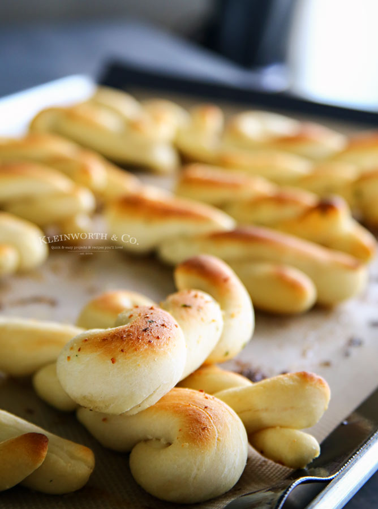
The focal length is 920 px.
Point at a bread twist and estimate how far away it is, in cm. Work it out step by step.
Position in the image: (239, 251)
Endpoints: (107, 208), (359, 290)
Span in the image = √((359 − 107)² + (290 − 208)²) = 265 px
Real span ≈ 13.8 cm
Distance from the camera = focal length × real span ÷ span in the image = 920 × 13.8 ÷ 265 = 47.9 cm
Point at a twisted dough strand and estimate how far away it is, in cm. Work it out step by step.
Position in the image: (161, 335)
Endpoints: (58, 402), (244, 289)
Span in the image = √((244 − 58)² + (402 − 289)²) = 218 px
Real span ≈ 8.5 cm
Distance from the camera = focal length × real span ÷ span in the image = 920 × 8.5 ÷ 218 = 35.9 cm
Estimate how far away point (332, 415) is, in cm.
40.1
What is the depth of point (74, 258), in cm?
51.1
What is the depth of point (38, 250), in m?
0.492
